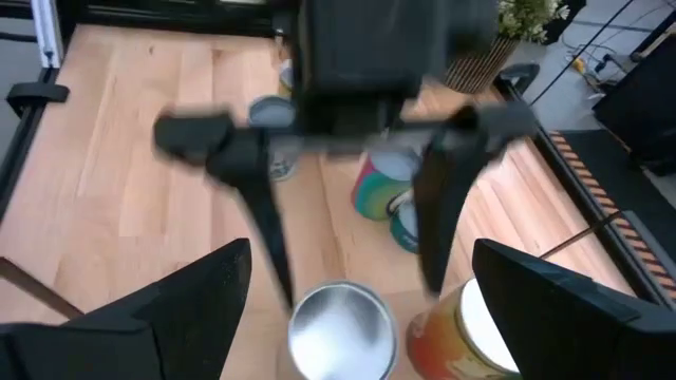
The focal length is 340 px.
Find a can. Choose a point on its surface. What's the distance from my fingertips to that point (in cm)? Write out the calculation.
Where the fingertips would meet: at (368, 251), depth ≈ 10.9 cm
Can: at (340, 329), depth ≈ 21.2 cm
Forward = object depth - fingertip depth = 21.2 - 10.9 = 10.3 cm
Right of the fingertips ≈ -0.7 cm
Down from the fingertips ≈ 6.7 cm
Straight-line distance = √(forward² + right² + down²) = √(10.3² + (-0.7)² + 6.7²) = 12.3 cm
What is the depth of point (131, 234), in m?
0.355
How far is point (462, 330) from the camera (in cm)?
22.9
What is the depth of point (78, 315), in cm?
22.5
